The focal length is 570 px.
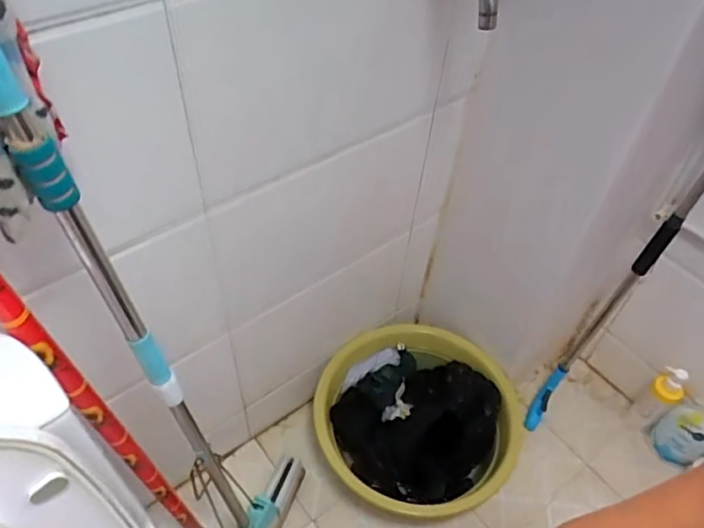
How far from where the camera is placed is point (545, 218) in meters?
1.473

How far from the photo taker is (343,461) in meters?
1.321

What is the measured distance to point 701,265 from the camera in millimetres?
1259

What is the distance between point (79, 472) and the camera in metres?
0.590

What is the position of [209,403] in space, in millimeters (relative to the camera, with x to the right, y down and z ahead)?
(-314, 307, 1249)

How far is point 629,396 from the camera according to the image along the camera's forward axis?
5.412ft

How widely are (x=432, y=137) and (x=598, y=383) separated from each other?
91.7 centimetres

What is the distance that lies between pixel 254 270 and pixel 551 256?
821 mm

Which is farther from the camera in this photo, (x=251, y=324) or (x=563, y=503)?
(x=563, y=503)

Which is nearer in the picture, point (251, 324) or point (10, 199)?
point (10, 199)

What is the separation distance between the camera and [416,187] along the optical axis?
1328 mm

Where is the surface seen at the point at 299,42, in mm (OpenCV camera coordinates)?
(-85, -359, 923)

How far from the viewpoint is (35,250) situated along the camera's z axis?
669mm

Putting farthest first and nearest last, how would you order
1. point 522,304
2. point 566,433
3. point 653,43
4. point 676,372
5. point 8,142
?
point 522,304
point 566,433
point 676,372
point 653,43
point 8,142

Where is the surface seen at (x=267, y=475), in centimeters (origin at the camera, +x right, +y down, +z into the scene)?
(-20.9, 52.5, 140.8)

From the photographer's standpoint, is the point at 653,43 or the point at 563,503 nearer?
the point at 653,43

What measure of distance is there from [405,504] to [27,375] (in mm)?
827

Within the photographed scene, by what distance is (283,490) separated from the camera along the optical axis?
4.295ft

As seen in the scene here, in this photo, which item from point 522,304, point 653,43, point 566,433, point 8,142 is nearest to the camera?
point 8,142

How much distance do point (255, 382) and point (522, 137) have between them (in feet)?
2.751

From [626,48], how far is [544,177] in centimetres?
37.9

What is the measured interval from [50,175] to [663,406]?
1524 millimetres

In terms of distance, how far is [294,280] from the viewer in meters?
1.371
